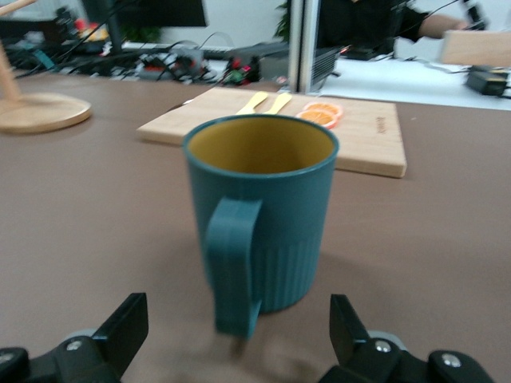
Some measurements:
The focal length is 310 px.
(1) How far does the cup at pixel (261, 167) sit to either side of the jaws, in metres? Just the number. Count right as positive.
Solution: 0.013
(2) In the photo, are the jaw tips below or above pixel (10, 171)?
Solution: below
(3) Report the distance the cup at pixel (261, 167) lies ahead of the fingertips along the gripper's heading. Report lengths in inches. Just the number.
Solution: 2.0
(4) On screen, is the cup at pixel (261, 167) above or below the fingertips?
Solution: above
